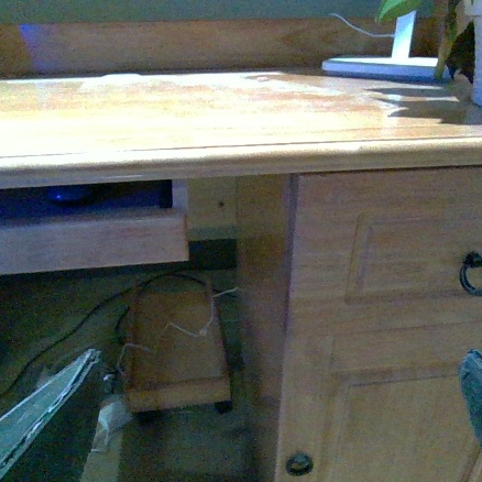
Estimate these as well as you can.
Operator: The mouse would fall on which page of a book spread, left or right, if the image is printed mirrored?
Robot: right
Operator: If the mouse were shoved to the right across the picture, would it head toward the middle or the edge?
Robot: the middle
